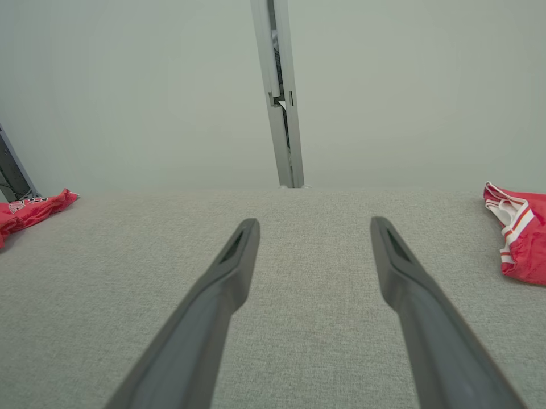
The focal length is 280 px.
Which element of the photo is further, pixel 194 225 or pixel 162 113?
pixel 162 113

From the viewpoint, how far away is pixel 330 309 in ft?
0.831

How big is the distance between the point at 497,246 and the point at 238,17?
695 millimetres

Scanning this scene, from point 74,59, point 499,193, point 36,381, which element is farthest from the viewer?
point 74,59

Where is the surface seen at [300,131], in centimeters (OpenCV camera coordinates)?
(7.4, -19.6, 75.0)

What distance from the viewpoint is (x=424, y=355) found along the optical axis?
60 millimetres

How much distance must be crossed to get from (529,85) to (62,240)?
3.093ft

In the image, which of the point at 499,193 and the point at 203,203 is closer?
the point at 499,193

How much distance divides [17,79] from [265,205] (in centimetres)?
98.4

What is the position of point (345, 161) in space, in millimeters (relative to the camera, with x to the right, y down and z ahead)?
(200, -117, 753)

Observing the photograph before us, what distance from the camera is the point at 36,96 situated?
928 mm

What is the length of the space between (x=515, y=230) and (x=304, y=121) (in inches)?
22.02

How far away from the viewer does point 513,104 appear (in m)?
0.576

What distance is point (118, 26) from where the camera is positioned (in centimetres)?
75.1

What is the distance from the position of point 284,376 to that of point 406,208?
0.283 meters

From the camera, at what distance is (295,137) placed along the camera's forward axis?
76.2 cm

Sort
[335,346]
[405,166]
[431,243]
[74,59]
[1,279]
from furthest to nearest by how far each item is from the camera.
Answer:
[74,59], [405,166], [1,279], [431,243], [335,346]

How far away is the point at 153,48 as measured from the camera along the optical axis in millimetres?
752

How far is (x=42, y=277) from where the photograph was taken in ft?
1.212

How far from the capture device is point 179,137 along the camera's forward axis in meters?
0.859

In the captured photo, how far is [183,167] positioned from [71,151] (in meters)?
0.410

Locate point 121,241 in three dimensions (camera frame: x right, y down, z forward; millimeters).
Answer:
(-208, 51, 413)

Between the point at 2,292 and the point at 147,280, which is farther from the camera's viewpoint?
the point at 2,292
